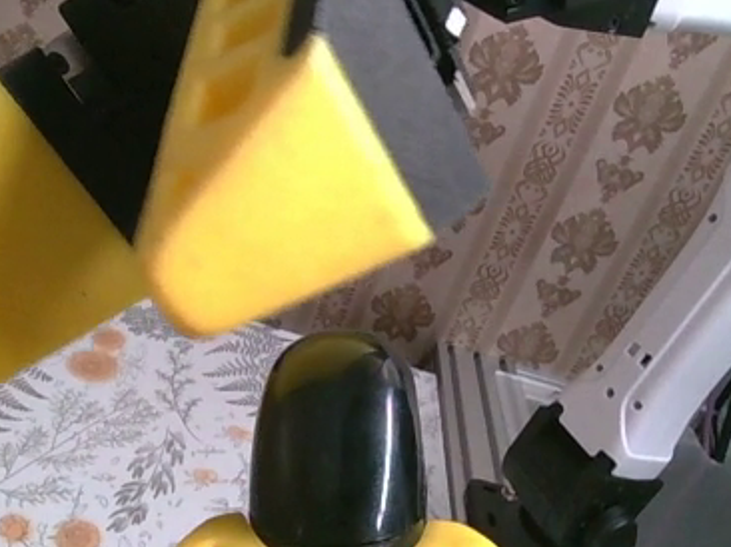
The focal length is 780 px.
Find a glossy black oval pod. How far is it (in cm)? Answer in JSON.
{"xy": [338, 466], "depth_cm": 8.5}
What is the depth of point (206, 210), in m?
0.097
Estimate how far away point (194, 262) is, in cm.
9.8
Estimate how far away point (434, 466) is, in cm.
65.7
